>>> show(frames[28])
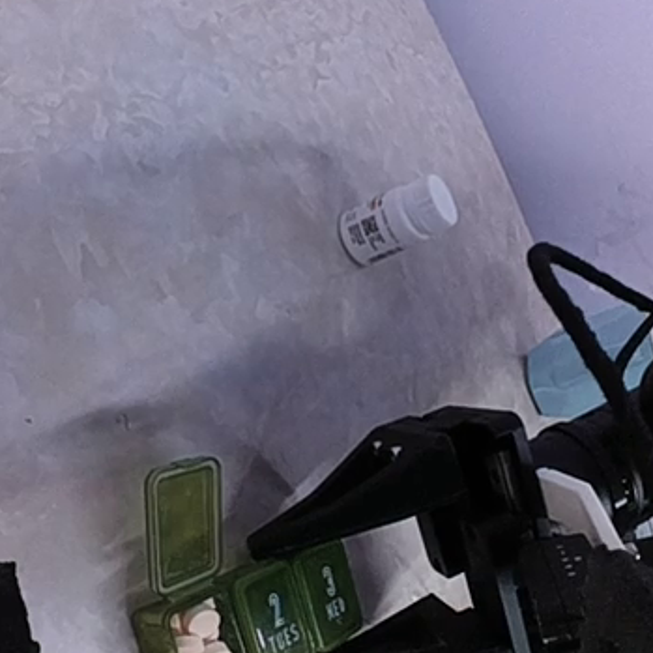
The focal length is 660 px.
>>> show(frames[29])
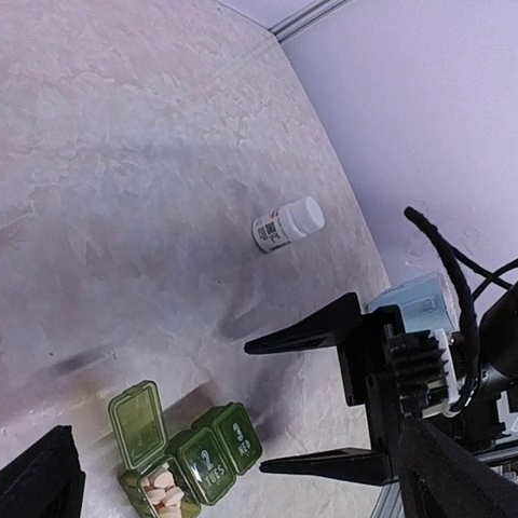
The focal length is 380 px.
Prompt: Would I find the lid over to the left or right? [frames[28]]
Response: Left.

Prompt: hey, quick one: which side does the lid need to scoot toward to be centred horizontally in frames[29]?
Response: Right.

